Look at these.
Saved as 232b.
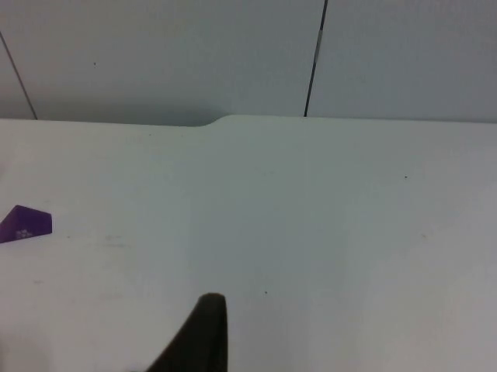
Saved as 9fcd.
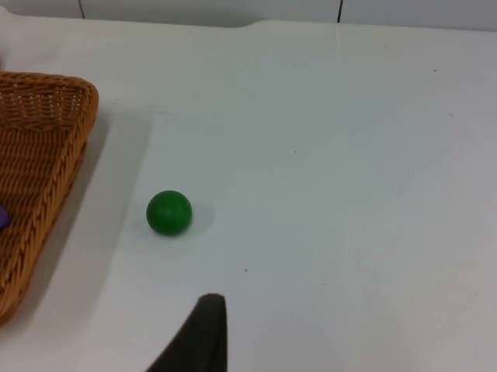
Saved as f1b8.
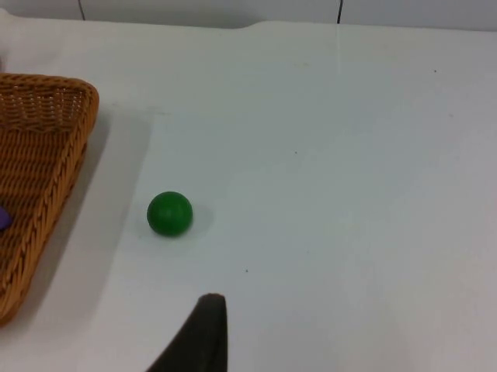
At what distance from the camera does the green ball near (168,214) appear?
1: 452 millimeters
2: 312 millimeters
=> 1
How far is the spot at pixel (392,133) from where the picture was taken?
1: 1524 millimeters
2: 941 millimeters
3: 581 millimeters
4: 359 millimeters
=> 3
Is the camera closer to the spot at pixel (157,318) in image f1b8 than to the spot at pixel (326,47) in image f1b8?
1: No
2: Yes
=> 2
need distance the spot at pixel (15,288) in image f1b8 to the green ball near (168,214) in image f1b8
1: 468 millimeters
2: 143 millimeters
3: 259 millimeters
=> 2
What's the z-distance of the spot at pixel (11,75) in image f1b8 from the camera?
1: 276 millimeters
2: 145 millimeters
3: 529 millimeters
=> 3
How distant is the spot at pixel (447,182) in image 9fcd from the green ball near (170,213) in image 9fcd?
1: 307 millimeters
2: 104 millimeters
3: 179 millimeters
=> 1
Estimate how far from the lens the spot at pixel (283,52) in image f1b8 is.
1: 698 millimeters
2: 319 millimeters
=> 1
